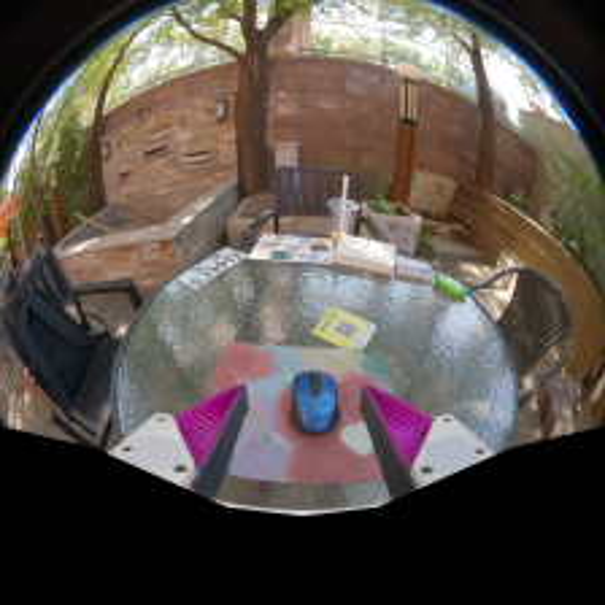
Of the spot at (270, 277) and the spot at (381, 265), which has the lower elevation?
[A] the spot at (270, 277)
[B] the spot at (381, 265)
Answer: [A]
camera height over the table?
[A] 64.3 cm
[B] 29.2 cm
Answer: [B]
